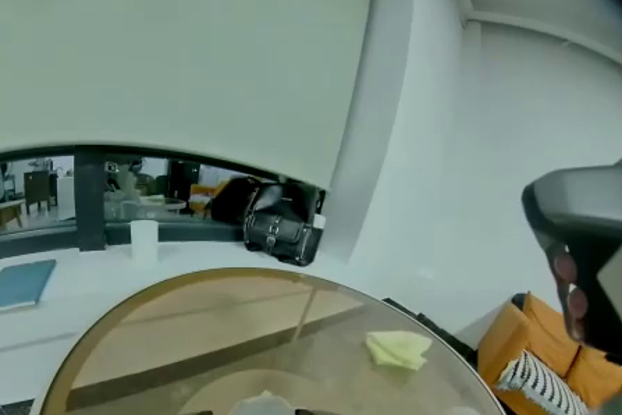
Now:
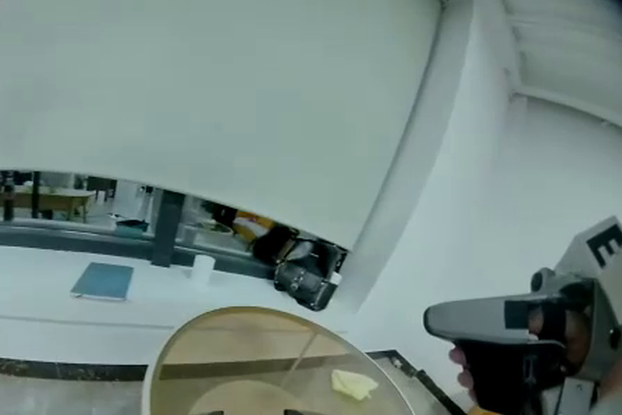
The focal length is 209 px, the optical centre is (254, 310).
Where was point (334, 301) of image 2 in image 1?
[321, 253]
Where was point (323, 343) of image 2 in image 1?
[327, 300]
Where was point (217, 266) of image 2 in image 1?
[166, 235]
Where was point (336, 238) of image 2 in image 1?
[307, 178]
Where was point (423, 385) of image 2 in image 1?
[425, 329]
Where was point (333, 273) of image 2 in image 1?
[315, 216]
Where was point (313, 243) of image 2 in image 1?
[282, 185]
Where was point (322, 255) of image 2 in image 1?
[296, 197]
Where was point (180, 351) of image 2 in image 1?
[105, 364]
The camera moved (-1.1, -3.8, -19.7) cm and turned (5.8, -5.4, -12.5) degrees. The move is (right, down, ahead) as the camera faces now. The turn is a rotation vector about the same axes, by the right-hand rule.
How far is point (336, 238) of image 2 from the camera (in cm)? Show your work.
Match in image 1: (307, 178)
Lens distortion: too large to triangulate
Depth by eye ≈ 95.5 cm
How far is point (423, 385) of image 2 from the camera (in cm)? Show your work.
Match in image 1: (425, 329)
Lens distortion: too large to triangulate
Depth by eye ≈ 147.7 cm
